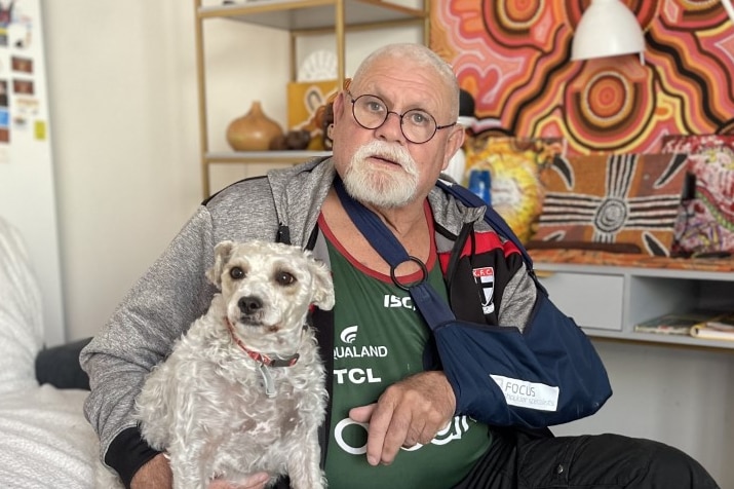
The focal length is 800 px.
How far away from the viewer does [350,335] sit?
4.66 ft

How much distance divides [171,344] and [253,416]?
0.26m

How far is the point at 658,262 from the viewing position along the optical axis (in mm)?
2084

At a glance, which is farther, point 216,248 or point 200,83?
point 200,83

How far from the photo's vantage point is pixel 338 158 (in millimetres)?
1555

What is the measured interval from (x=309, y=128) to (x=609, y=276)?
3.80 feet

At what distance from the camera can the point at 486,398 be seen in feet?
4.58

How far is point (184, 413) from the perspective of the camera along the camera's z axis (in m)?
1.23

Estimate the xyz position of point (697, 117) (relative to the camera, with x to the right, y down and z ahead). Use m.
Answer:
(0.96, -0.37, 2.32)

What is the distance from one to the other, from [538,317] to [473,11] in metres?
1.41

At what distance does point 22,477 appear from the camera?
1.52 meters

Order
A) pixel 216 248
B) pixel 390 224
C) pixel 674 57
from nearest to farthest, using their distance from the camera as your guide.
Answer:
pixel 216 248
pixel 390 224
pixel 674 57

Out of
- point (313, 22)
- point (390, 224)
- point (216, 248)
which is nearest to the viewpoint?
point (216, 248)

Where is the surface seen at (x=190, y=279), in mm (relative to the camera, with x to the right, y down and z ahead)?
(-316, 63, 1438)

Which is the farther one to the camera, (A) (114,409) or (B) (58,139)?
(B) (58,139)

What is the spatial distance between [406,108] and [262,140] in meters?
1.22

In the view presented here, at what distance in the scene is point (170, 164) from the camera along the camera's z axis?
314cm

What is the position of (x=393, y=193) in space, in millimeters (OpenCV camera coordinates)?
(50, -95, 1494)

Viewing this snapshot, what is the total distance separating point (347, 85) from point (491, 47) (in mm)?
1102

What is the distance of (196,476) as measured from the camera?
1.23 metres

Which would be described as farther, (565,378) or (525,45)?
(525,45)

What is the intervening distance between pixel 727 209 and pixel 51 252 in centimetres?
242

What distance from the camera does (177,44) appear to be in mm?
3078
